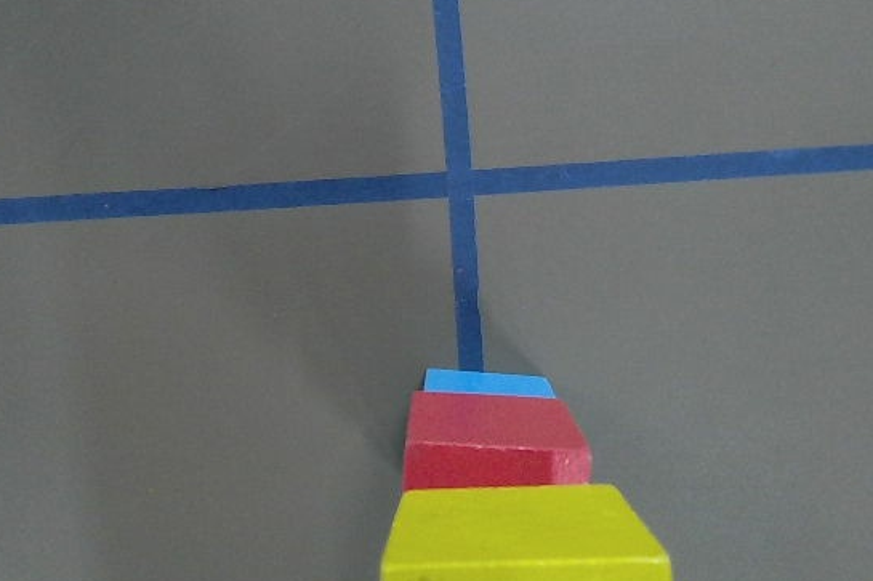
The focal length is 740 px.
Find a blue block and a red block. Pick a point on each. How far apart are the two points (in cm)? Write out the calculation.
Blue block: at (454, 381), depth ≈ 27.7 cm
Red block: at (468, 440), depth ≈ 19.9 cm
Offset across the image ≈ 0.5 cm
Depth offset = 27.7 − 19.9 = 7.8 cm
Straight-line distance = √(offset across the image² + depth offset²) = √(0.5² + 7.8²) = 7.8 cm
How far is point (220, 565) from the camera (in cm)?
30.0
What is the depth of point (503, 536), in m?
0.14
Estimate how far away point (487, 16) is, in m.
0.28
